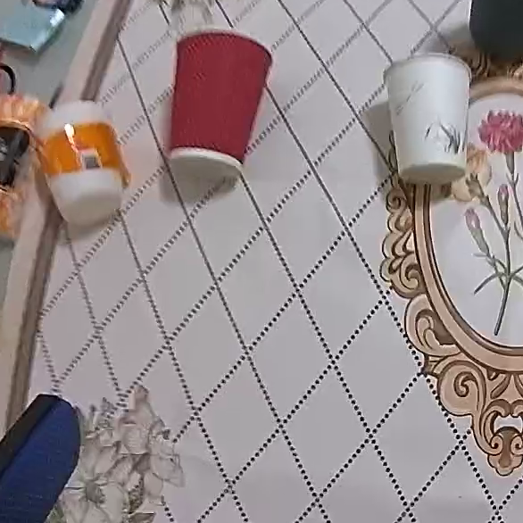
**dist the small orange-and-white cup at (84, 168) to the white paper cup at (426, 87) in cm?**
About 29.5 cm.

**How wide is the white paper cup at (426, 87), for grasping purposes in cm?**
About 6.2 cm.

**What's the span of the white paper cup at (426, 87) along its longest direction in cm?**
About 10.7 cm.

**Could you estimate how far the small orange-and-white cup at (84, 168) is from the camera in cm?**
About 44.6 cm.

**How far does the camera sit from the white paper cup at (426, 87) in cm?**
About 41.8 cm.

